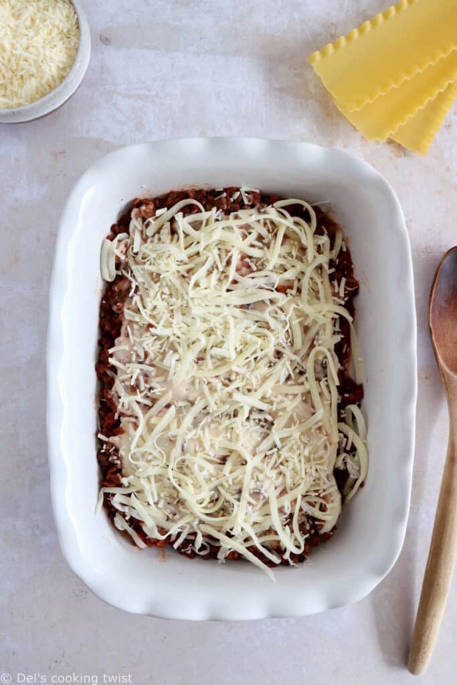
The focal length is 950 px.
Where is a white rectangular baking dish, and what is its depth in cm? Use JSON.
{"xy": [379, 354], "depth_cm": 68.6}
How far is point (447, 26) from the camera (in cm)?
75.4
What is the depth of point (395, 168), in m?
0.77
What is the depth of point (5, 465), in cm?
75.6
